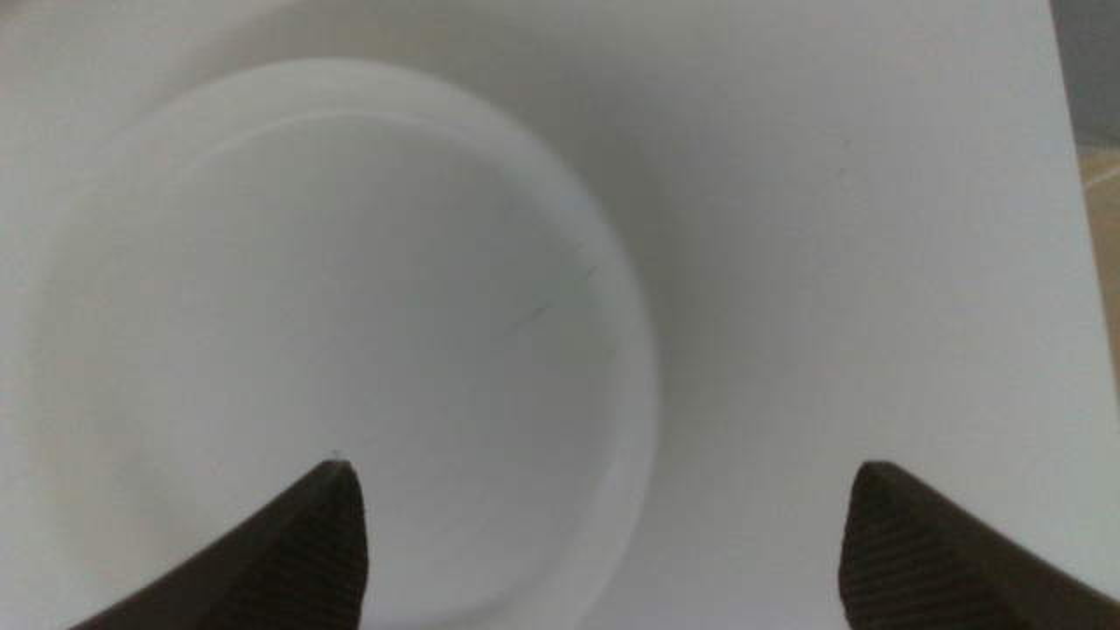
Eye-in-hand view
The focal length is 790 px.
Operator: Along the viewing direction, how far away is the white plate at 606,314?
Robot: around 23.0 cm
